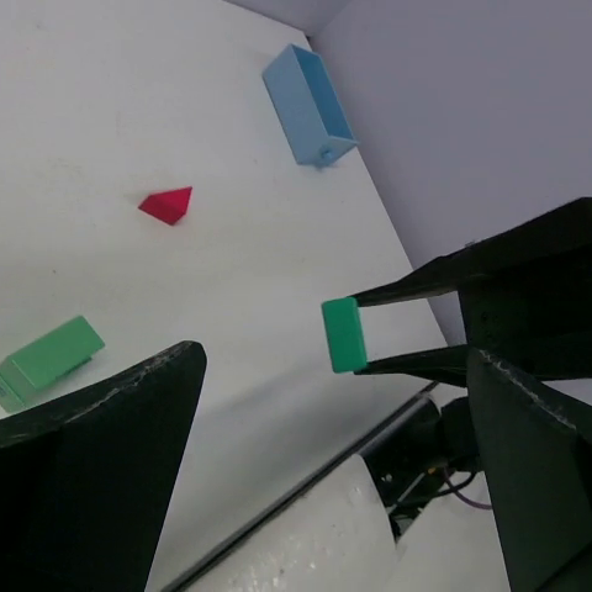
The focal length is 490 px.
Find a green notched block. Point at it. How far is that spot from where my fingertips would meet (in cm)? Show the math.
Where the fingertips would meet: at (331, 354), depth ≈ 14.9 cm
Green notched block: at (48, 358), depth ≈ 33.6 cm
Ahead = object depth - fingertip depth = 33.6 - 14.9 = 18.7 cm
Right of the fingertips ≈ -20.6 cm
Down from the fingertips ≈ 2.4 cm
Distance = √(ahead² + right² + down²) = √(18.7² + (-20.6)² + 2.4²) = 27.9 cm
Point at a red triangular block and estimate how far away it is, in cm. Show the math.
Pixel: (169, 206)
Edges: (164, 191), (170, 224)
Span in the image = √((170 - 164)² + (224 - 191)²) = 34 px
Physical span ≈ 3.6 cm
Depth = focal length × physical span / span in the image = 490 × 3.6 / 34 = 51.9 cm
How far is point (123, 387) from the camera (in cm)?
10.3
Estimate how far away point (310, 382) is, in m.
0.60
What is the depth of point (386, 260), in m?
0.84
